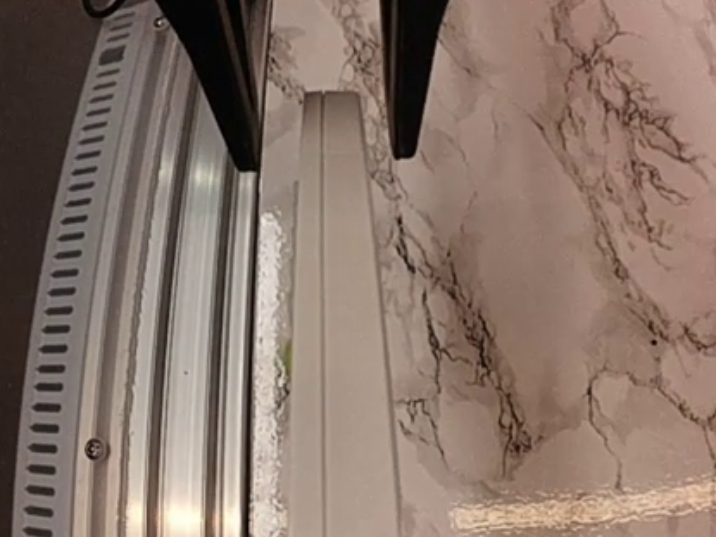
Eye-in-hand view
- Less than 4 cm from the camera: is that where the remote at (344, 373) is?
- Nope.
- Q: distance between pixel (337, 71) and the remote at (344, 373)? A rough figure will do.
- ~28 cm
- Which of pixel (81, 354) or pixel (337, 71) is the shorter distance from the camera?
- Pixel (81, 354) is nearer.
